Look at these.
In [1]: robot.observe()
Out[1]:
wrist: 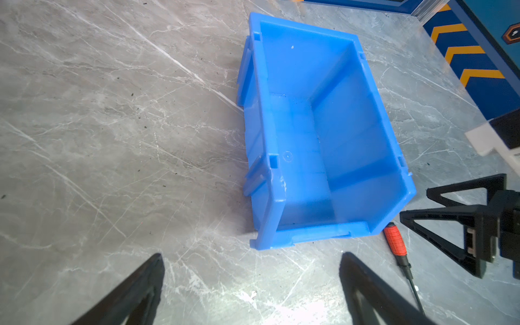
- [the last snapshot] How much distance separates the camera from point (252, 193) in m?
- 0.229 m
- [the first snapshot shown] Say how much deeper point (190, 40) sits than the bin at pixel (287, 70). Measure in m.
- 0.043 m
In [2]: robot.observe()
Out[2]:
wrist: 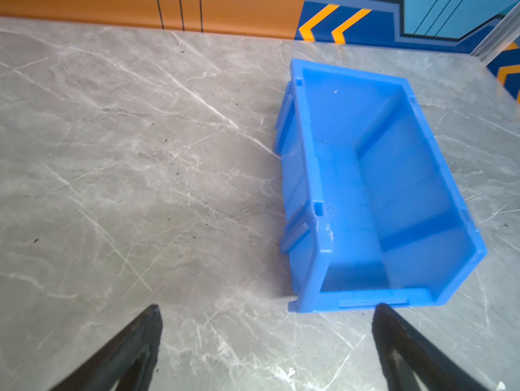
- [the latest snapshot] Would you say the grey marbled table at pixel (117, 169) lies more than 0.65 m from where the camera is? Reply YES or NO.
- NO
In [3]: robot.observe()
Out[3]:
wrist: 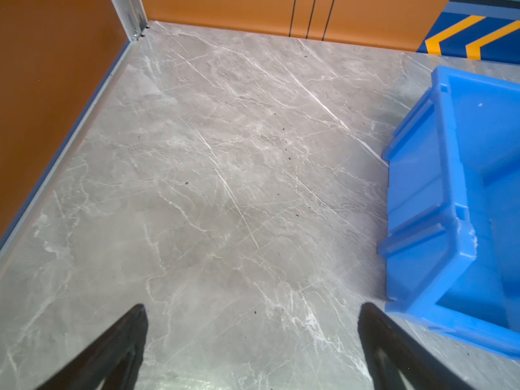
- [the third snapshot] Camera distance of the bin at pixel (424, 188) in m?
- 0.218 m
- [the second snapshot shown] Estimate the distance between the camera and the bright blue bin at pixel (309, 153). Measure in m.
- 0.188 m
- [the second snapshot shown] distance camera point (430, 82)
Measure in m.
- 0.478 m
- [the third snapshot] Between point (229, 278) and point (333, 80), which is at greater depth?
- point (333, 80)
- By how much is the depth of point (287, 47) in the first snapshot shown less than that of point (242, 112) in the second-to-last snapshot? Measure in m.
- 0.105 m
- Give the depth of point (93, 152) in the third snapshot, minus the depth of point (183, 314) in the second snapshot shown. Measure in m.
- 0.080 m
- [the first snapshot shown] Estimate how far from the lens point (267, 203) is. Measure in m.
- 0.151 m
